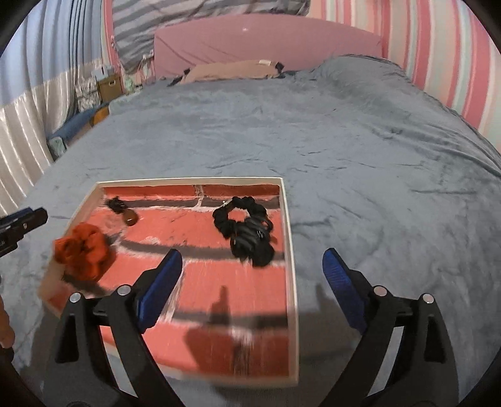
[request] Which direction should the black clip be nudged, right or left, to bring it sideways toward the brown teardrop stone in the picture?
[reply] Left.
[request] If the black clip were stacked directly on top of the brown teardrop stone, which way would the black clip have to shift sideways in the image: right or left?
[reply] Left.
